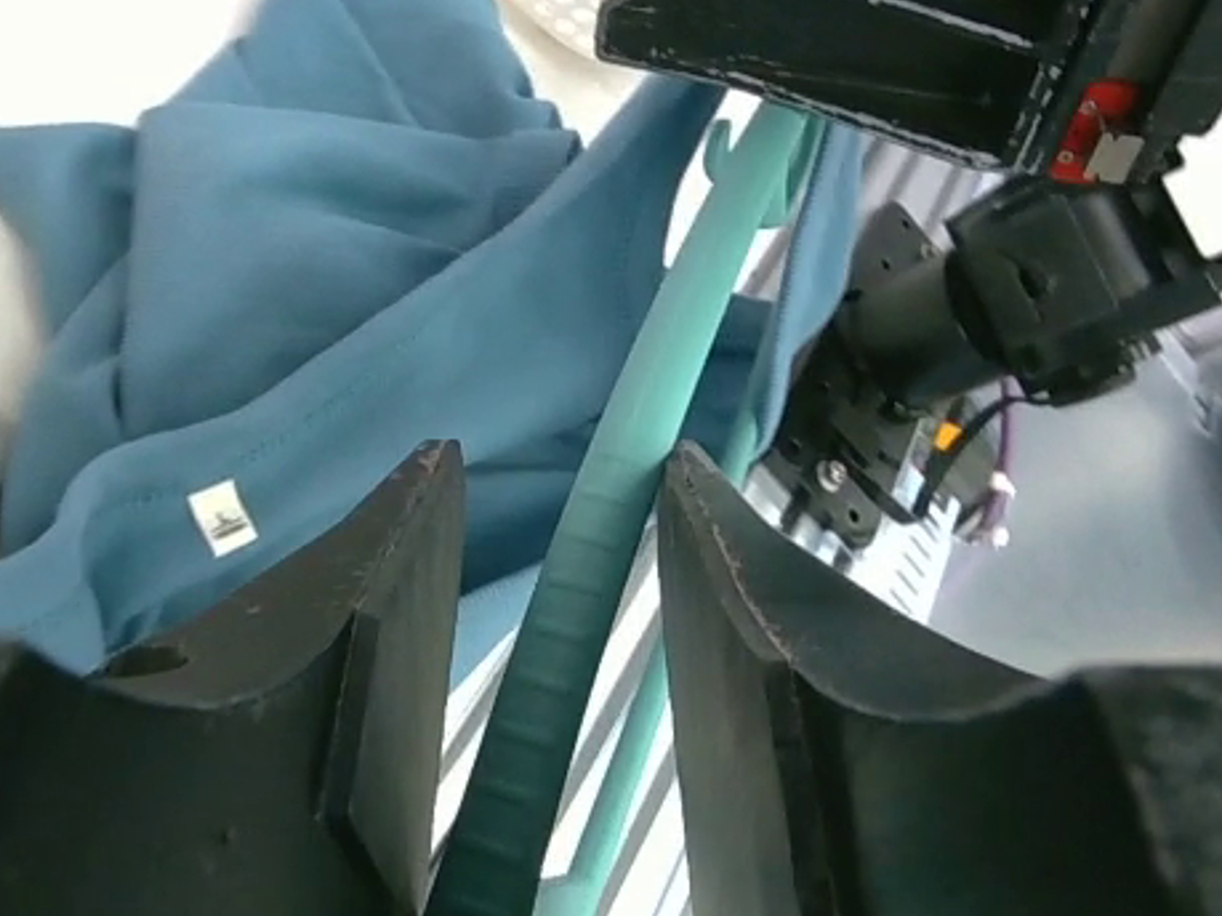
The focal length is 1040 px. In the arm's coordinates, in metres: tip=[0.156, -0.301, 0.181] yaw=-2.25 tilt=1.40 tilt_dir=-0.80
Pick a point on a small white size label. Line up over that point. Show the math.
Small white size label: at (224, 520)
Going straight down, the gripper lands at: (555, 468)
Gap right in the image ~ -0.011 m
Gap up in the image ~ 0.021 m, ignoring height (the point only appears below the landing spot because of the viewpoint)
Image right, in the arm's axes = (cos(yaw), sin(yaw)) = (cos(-2.25), sin(-2.25)) = (-0.628, -0.778)
Image up, in the arm's axes = (-sin(yaw), cos(yaw)) = (0.778, -0.628)
Move = gap right * image right + gap up * image up = -0.011 * (-0.628, -0.778) + 0.021 * (0.778, -0.628) = (0.023, -0.005) m
Target = tip + move = (0.156, -0.301) + (0.023, -0.005) = (0.179, -0.306) m
Length of the move = sqrt(0.023**2 + (-0.005)**2) = 0.024 m
Lined up before the move (within 0.02 m)? 0.024 >= 0.02, so no
